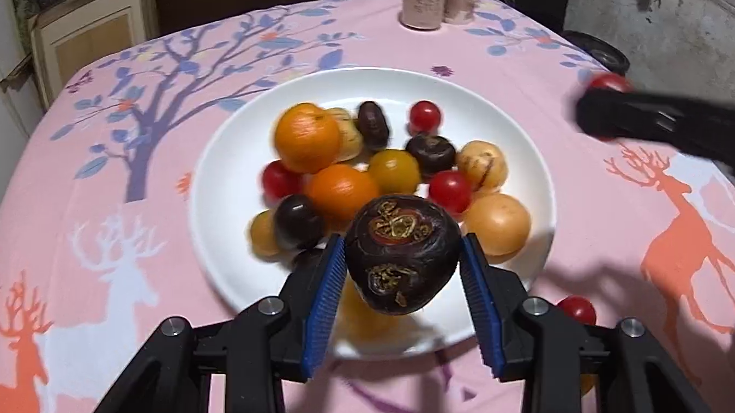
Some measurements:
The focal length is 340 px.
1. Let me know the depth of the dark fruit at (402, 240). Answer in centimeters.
Roughly 10.9 centimeters.
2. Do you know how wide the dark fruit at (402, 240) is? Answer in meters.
Something like 0.041 meters.
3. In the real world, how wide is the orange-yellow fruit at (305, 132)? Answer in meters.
It measures about 0.042 meters.
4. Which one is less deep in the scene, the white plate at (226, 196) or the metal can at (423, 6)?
Pretty sure it's the white plate.
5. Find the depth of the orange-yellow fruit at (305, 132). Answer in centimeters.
Somewhere near 19.6 centimeters.
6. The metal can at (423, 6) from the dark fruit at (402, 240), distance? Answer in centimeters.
About 43.2 centimeters, straight-line.
